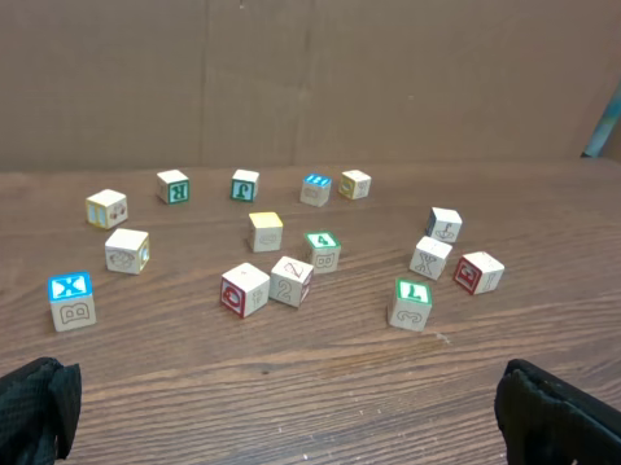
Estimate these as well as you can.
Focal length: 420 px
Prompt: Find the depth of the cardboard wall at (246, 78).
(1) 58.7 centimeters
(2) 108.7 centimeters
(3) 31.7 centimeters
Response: 1

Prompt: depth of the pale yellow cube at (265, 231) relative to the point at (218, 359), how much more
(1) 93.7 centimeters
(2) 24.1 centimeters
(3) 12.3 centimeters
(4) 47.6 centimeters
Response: 3

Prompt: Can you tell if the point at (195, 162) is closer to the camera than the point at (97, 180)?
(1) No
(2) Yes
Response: 1

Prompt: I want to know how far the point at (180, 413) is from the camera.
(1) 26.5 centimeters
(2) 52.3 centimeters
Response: 1

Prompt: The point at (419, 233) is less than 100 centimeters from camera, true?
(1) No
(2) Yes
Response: 2

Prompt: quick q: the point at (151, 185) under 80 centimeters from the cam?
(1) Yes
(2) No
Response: 1

